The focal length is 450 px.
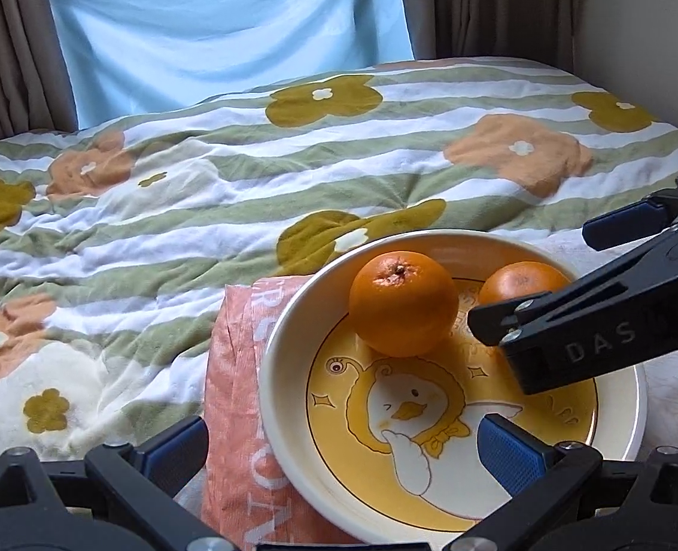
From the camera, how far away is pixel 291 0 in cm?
122.7

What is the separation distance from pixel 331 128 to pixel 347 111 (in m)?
0.074

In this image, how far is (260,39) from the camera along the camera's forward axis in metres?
1.284

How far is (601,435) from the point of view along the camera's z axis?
185 millimetres

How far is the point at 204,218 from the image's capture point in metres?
0.733

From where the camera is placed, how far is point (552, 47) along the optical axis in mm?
1255

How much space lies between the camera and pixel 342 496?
0.182m

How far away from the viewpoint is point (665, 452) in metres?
0.079

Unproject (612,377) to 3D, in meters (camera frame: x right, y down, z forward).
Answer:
(0.147, 0.051, 0.202)

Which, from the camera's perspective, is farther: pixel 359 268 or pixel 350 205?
pixel 350 205

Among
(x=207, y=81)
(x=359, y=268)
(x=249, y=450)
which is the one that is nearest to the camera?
(x=249, y=450)

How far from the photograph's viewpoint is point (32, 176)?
0.934 meters

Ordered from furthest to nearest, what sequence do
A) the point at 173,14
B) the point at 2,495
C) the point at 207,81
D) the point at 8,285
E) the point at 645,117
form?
the point at 207,81 > the point at 173,14 > the point at 645,117 > the point at 8,285 > the point at 2,495

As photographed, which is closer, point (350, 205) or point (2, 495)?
point (2, 495)

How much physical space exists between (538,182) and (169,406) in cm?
64.9

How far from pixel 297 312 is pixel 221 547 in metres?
0.191

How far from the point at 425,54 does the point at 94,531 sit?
1551 millimetres

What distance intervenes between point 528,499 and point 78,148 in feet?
4.126

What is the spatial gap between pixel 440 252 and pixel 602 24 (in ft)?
4.340

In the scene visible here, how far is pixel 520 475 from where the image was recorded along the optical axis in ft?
0.337

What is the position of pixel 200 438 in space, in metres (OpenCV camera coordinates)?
(-0.045, 0.051, 0.131)

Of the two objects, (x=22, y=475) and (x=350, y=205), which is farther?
(x=350, y=205)

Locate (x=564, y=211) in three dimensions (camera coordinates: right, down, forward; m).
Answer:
(0.362, -0.110, 0.650)
